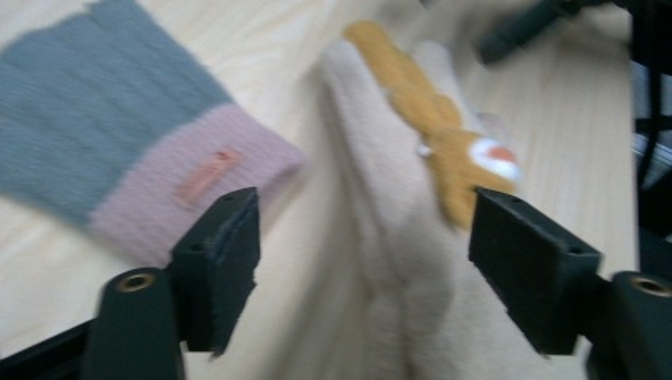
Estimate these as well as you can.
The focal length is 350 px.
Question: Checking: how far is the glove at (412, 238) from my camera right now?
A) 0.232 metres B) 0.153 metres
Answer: B

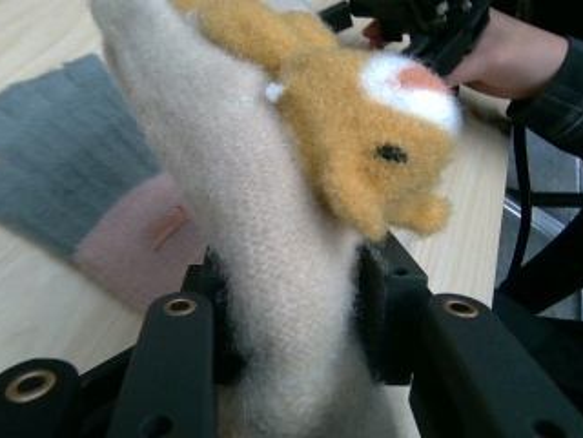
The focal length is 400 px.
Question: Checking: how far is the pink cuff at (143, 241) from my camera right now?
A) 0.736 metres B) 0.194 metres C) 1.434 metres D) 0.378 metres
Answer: B

